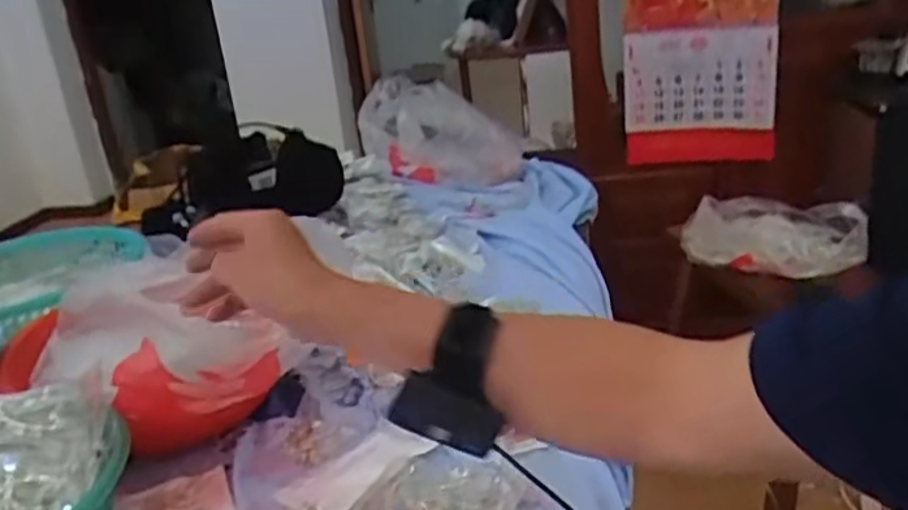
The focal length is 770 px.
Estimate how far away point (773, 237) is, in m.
1.482
